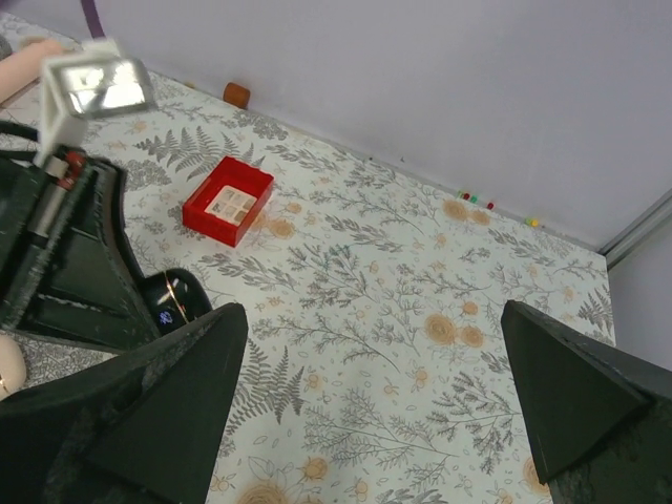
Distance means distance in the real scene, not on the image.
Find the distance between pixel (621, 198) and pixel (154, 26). about 27.4 in
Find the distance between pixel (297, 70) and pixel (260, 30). about 2.6 in
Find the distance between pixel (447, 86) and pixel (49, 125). about 18.4 in
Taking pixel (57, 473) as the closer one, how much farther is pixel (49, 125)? about 7.0 in
